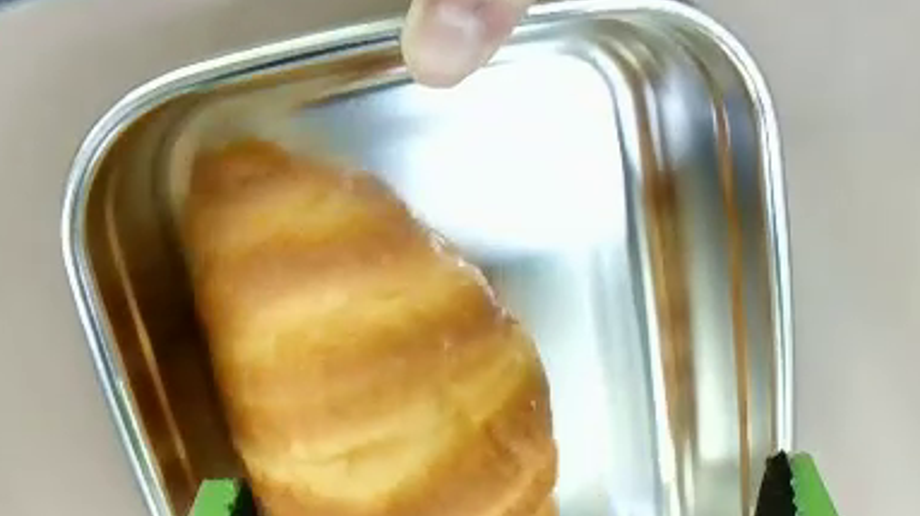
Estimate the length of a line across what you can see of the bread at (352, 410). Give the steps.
True span ≈ 6.5 cm
Opposite edges: (235, 445), (537, 357)
Apparent span = sqrt((537 - 235)^2 + (445 - 357)^2) = 315 px
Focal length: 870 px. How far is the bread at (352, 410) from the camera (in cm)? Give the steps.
Depth = focal length * true span / apparent span = 870 * 6.5 / 315 = 18.0 cm
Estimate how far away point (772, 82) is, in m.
0.197
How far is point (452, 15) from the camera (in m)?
0.127
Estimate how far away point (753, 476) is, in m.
0.183
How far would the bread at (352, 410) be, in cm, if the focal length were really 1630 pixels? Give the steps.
Depth = focal length * true span / apparent span = 1630 * 6.5 / 315 = 33.6 cm
